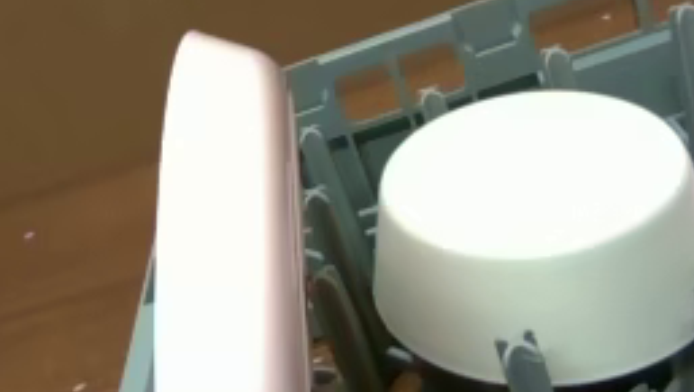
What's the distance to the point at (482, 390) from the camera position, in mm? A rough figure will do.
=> 319 mm.
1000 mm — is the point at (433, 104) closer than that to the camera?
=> Yes.
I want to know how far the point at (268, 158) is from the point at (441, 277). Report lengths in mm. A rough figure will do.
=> 131 mm.
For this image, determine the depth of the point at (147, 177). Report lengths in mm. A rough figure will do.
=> 627 mm.
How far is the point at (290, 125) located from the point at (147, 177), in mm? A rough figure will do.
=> 474 mm.
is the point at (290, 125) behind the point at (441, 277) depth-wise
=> No.
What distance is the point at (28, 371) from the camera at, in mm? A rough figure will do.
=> 467 mm.
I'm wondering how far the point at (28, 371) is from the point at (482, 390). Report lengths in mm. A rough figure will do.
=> 265 mm.
